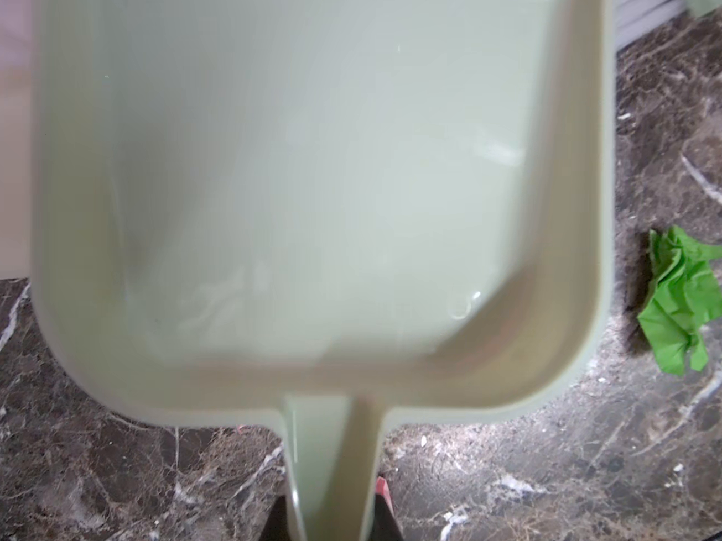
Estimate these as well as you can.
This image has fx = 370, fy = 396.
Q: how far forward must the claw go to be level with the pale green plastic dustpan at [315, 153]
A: 34 mm.
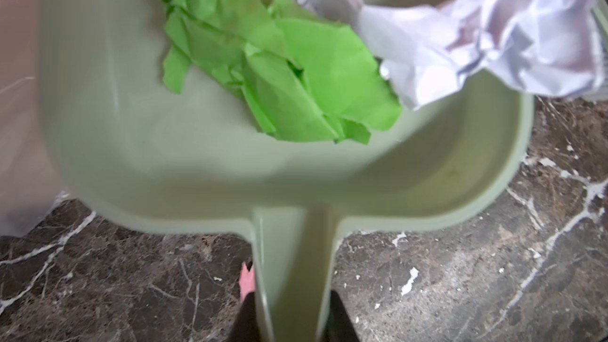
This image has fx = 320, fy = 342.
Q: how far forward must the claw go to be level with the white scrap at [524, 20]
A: 15 mm.
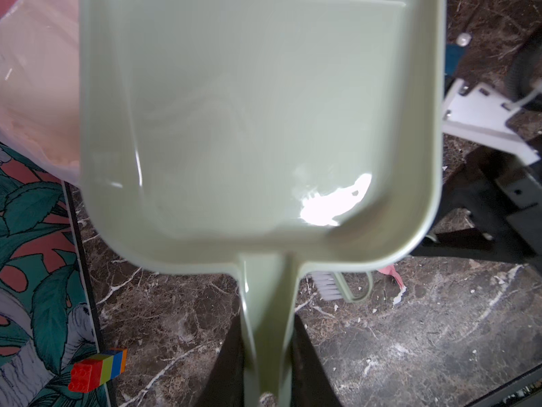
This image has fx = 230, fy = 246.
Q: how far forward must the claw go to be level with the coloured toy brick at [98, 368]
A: 138 mm.
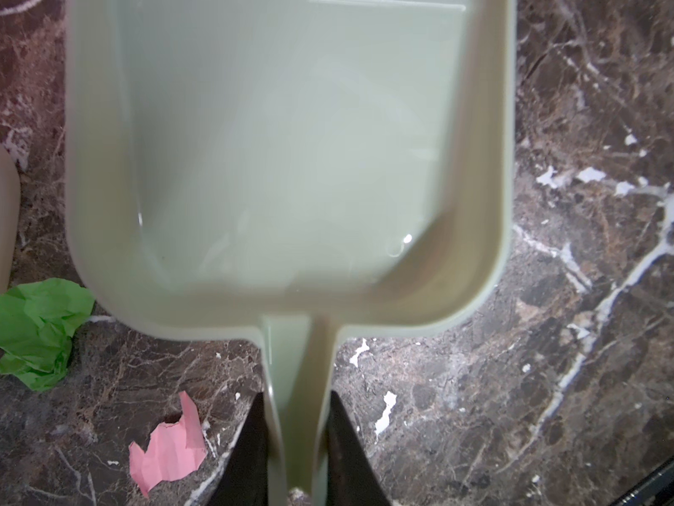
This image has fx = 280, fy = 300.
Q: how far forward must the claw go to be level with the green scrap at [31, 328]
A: 98 mm.
